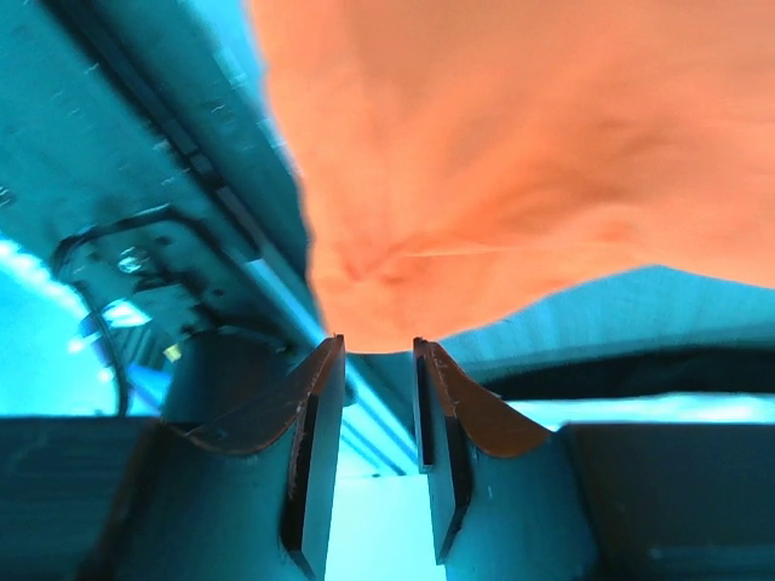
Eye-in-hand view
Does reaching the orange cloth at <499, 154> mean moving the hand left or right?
Right.
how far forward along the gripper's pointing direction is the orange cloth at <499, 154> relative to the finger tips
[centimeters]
5.5 cm.
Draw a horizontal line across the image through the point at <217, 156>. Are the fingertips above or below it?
Below.
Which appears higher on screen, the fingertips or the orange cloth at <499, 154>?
The orange cloth at <499, 154>.
